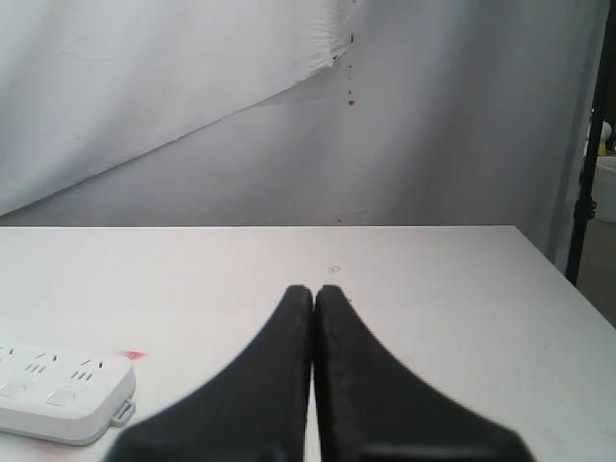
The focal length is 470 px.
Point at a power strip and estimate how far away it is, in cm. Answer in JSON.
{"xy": [62, 390], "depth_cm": 36.2}
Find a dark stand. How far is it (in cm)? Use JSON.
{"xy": [590, 157], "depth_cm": 77.9}
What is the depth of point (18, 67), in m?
0.824
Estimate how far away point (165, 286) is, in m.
0.563
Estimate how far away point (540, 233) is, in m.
0.924
